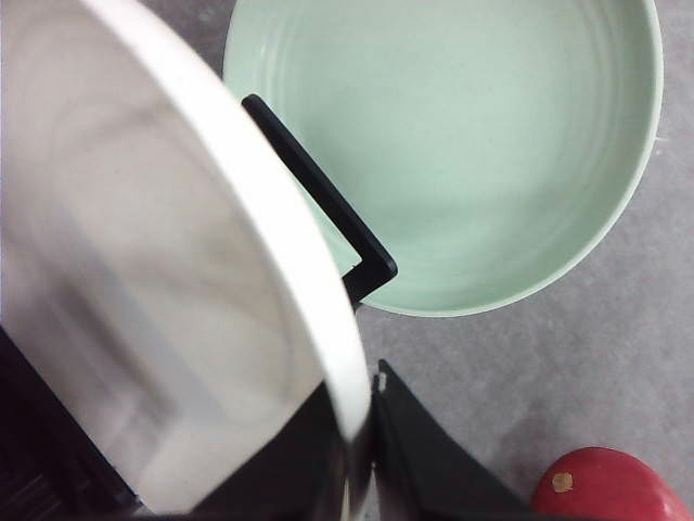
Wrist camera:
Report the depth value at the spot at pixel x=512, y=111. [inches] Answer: 9.0 in
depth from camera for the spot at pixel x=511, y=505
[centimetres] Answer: 7.1 cm
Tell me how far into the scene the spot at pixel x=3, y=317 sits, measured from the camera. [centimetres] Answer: 18.6 cm
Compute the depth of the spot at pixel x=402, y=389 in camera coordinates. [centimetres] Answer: 11.0 cm
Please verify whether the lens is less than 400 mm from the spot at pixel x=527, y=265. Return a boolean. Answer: True
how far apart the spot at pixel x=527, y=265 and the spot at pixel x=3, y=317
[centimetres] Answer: 22.0 cm
